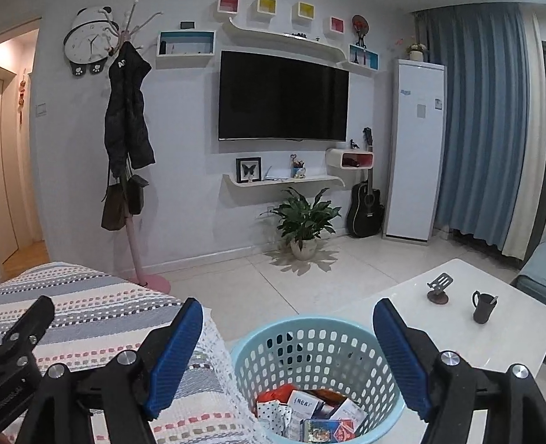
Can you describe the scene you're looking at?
I'm looking across a bright room with pale walls, where a television hangs among small shelves and a guitar and a potted plant stand below. Close to me are a striped cloth, a light turquoise basket holding several small items, and a white tabletop with a dark mug on it. A tall white cabinet or appliance and blue curtains are on the right.

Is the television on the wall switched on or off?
It looks switched off.

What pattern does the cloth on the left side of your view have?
It has stripes in white and bluish grey, with rows of small reddish marks.

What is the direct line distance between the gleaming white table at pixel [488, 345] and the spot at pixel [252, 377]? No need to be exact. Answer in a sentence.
The vector from the gleaming white table at pixel [488, 345] to the spot at pixel [252, 377] has a length of 0.8 m.

